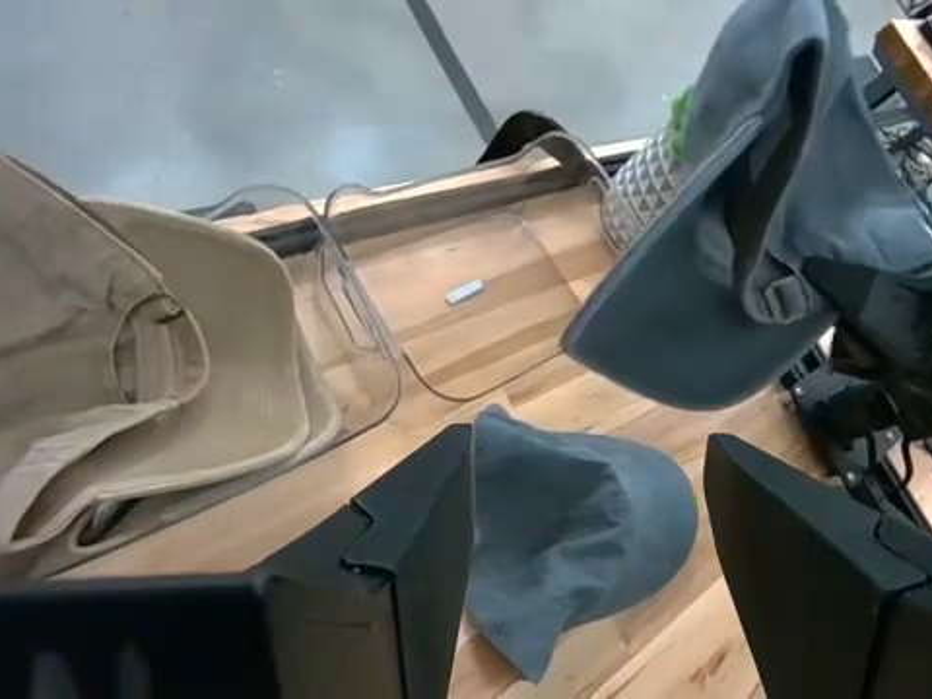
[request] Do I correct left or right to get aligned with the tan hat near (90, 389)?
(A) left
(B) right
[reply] A
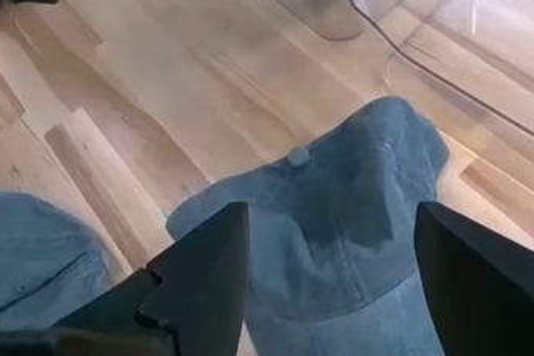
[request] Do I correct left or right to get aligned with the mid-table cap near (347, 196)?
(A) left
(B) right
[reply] B
